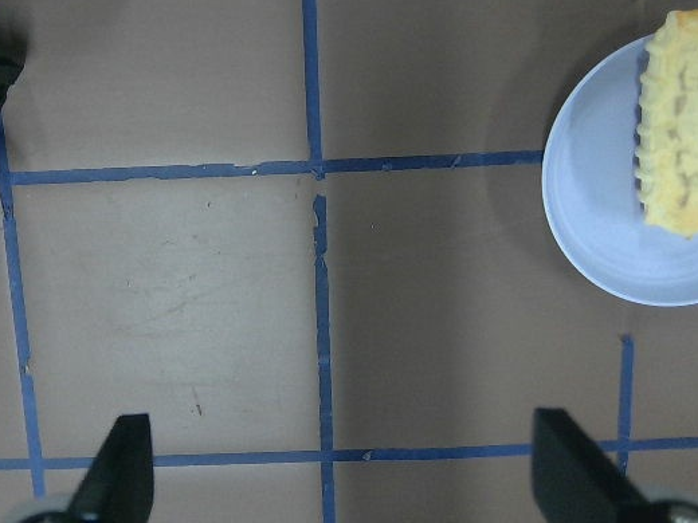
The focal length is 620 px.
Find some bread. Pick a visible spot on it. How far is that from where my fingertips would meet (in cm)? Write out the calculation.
Where the fingertips would meet: at (336, 426), depth ≈ 16.0 cm
Bread: at (677, 101), depth ≈ 42.7 cm
Ahead = object depth - fingertip depth = 42.7 - 16.0 = 26.7 cm
Right of the fingertips ≈ 25.5 cm
Down from the fingertips ≈ -12.8 cm
Distance = sqrt(ahead^2 + right^2 + down^2) = sqrt(26.7^2 + 25.5^2 + (-12.8)^2) = 39.1 cm
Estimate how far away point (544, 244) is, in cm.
48.0
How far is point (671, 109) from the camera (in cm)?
43.0
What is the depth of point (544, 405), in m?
0.501
